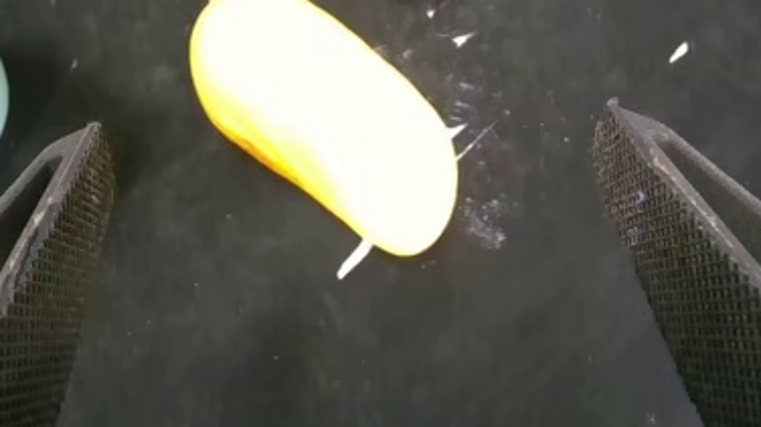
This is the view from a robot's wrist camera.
Input: Guess the length of the yellow mango at (304, 98).
Output: around 4.5 in
Input: what depth is the yellow mango at (304, 98) at
Output: around 8.9 in
Input: For a two-finger grasp, how wide is the yellow mango at (304, 98)?
Output: around 2.2 in
